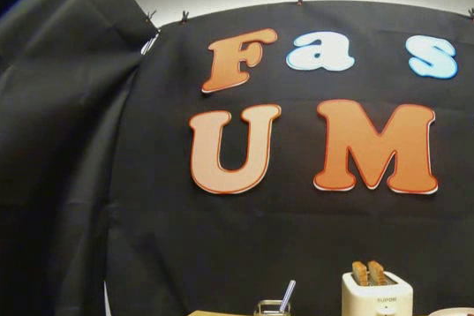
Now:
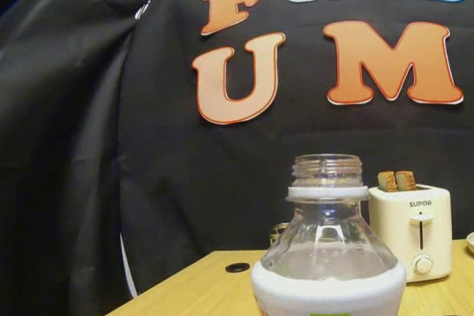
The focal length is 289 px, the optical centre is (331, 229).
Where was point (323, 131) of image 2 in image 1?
[306, 212]
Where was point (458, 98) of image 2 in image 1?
[433, 187]
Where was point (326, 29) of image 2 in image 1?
[320, 107]
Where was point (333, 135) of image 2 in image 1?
[315, 217]
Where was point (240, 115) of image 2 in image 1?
[230, 186]
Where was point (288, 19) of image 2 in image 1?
[285, 89]
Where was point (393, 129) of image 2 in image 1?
[370, 215]
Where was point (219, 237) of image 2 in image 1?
[201, 297]
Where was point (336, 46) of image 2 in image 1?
[327, 127]
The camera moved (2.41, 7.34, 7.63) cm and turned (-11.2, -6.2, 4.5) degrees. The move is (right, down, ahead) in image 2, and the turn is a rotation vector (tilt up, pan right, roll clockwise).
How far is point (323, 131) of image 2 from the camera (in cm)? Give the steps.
Match in image 1: (306, 212)
Lens distortion: too large to triangulate
Depth by eye ≈ 66.2 cm
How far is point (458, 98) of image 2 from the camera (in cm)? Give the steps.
Match in image 1: (433, 187)
Lens distortion: too large to triangulate
Depth by eye ≈ 60.9 cm
